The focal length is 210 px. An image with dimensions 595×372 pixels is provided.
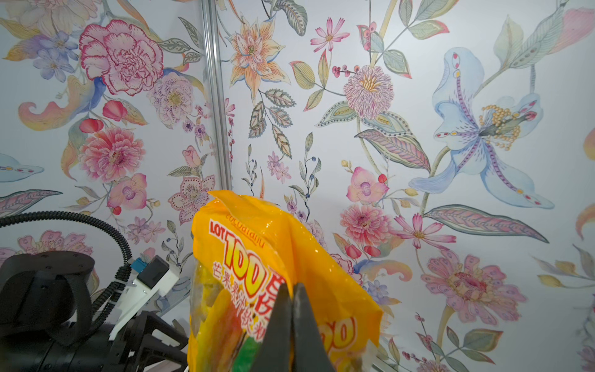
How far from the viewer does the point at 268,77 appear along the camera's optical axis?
1.825 ft

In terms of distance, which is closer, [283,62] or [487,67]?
[487,67]

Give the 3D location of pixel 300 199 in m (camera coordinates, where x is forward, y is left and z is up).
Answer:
(0.607, -0.029, -0.056)

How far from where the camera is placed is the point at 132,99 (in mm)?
510

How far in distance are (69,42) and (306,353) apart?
0.641 metres

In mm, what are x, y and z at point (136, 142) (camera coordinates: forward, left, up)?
(538, 398, 86)

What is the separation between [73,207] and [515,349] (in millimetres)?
956

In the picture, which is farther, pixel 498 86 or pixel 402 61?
pixel 402 61

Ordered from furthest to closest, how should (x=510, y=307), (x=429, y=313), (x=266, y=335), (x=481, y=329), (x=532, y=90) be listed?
(x=429, y=313), (x=481, y=329), (x=510, y=307), (x=532, y=90), (x=266, y=335)

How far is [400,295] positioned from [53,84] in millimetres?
862

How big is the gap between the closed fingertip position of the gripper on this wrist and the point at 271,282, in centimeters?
1.3

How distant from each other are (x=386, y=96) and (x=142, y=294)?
1.647 feet

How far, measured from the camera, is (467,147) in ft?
1.170

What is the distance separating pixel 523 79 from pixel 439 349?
0.538 metres

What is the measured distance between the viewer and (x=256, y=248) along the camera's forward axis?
9.9 centimetres

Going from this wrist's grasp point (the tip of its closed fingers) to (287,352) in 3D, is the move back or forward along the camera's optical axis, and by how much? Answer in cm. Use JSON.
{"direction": "back", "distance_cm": 3.5}

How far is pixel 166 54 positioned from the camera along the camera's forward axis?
21.53 inches

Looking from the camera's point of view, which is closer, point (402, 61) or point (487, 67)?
point (487, 67)

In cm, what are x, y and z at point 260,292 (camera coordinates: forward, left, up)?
(9.4, 1.3, -4.8)

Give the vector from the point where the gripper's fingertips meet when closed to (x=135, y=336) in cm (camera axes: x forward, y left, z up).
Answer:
(16.7, 19.6, -13.6)

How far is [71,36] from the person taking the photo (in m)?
0.413

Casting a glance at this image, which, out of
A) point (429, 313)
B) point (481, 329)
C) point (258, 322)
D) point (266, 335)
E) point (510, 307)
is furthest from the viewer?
point (429, 313)

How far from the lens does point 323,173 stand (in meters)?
0.540

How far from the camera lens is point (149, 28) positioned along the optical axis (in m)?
0.509

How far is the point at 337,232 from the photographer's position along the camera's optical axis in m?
0.563

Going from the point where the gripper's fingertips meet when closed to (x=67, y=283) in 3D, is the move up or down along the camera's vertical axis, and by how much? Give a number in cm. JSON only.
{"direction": "down", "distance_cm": 5.5}

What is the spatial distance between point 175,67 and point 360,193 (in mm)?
582
